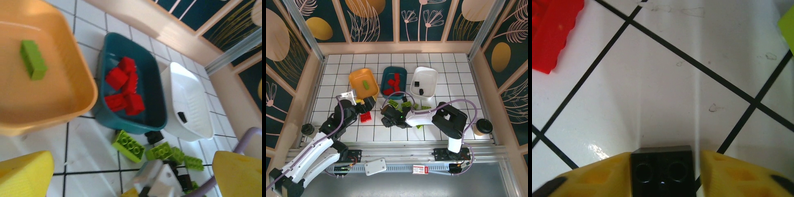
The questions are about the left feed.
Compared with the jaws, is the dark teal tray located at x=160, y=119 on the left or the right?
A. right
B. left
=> A
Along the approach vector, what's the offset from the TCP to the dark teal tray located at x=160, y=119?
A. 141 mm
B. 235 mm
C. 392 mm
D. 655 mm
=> B
